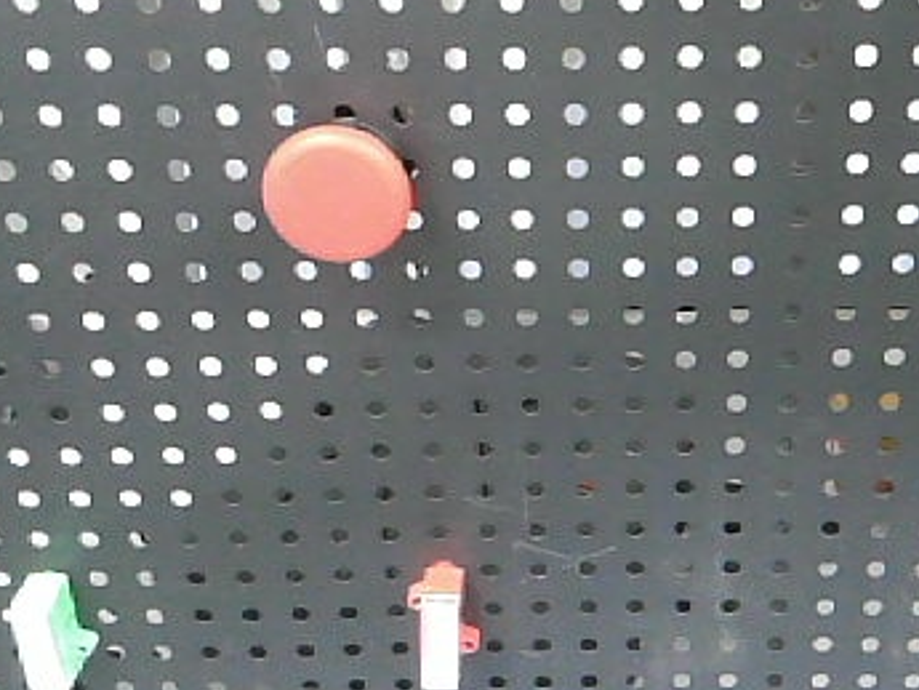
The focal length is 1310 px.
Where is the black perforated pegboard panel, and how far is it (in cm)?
(547, 331), 39.2 cm
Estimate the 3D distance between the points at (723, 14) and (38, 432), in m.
0.245
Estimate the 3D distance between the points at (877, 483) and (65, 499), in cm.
25.8
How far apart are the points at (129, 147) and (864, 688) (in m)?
0.295
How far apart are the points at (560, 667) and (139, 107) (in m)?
0.227
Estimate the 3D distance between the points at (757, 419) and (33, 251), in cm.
21.9
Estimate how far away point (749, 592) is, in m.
0.435
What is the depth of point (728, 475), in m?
0.415
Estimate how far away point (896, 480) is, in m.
0.414
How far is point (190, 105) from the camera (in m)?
0.358
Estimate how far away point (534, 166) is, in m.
0.367
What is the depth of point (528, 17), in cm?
34.8
